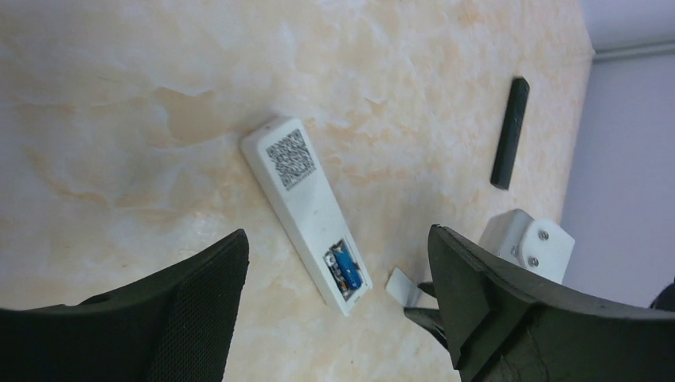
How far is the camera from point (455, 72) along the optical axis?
0.358 meters

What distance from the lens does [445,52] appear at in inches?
13.40

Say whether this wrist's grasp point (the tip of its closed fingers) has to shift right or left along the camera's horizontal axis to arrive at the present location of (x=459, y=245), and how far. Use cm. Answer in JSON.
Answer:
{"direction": "right", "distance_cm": 4.2}

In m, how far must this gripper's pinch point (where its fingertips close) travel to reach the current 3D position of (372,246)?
0.153

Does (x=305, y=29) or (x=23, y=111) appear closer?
(x=23, y=111)

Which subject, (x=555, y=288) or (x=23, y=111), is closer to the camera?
(x=555, y=288)

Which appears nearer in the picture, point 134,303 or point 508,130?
point 134,303

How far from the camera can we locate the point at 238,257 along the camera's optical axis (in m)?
0.126

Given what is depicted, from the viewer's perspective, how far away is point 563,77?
621 millimetres

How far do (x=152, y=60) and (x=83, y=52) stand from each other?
0.027 m

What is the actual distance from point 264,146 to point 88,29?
0.091 metres

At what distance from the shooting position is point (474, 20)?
373 mm

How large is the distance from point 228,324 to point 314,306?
14.9cm

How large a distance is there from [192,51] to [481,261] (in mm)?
168

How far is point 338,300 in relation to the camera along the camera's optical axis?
24.6 cm

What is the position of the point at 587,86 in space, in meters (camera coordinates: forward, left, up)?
(0.787, -0.567, 0.243)

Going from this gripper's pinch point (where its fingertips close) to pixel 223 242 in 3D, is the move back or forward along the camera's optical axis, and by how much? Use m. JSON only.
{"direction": "back", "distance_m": 0.021}

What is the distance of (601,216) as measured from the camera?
72.2 centimetres

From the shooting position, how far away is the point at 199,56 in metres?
0.179

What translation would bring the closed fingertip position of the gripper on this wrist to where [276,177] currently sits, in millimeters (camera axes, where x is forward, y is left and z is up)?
(47, 38, 27)

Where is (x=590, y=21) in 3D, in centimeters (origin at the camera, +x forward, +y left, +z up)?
(69.9, -50.9, 34.8)

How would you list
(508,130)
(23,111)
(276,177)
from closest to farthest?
1. (23,111)
2. (276,177)
3. (508,130)

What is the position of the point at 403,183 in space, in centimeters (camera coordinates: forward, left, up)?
(31.7, -5.5, 0.7)

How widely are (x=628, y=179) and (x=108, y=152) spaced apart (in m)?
0.892

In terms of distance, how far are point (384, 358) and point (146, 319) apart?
31.0 cm

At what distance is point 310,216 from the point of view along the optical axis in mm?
217

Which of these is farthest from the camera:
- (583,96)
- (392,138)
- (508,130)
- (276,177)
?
(583,96)
